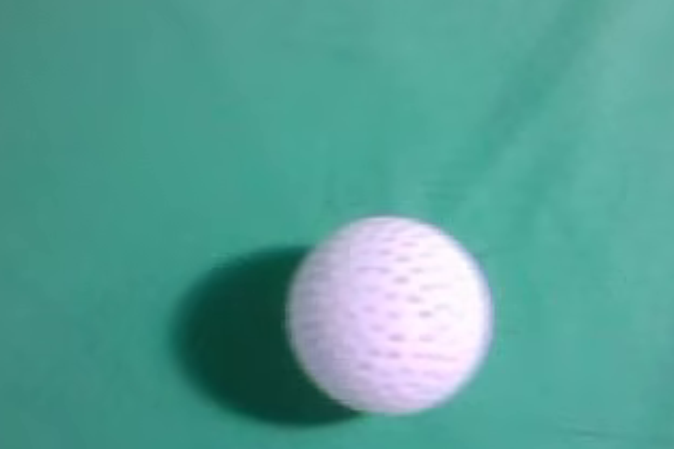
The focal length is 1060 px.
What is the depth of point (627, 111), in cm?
24.9
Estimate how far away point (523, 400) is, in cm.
23.5
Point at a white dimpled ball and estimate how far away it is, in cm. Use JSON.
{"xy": [389, 309], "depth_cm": 20.0}
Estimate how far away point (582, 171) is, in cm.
24.6
